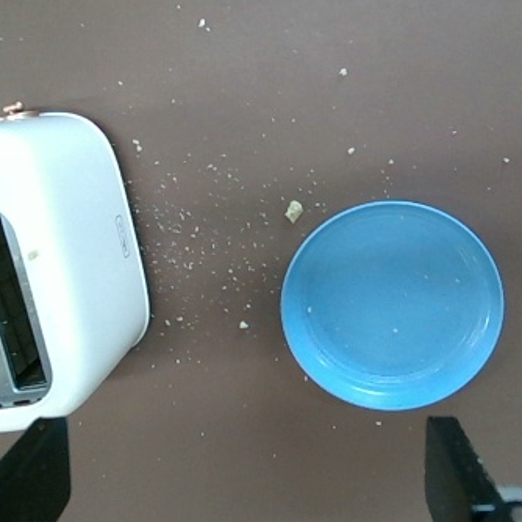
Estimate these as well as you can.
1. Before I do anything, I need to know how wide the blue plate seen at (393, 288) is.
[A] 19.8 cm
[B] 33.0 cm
A
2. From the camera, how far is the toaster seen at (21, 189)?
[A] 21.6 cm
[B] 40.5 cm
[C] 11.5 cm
B
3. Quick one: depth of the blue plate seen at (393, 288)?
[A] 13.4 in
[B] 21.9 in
B
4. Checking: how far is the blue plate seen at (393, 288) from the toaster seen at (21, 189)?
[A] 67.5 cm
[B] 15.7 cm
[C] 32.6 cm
C
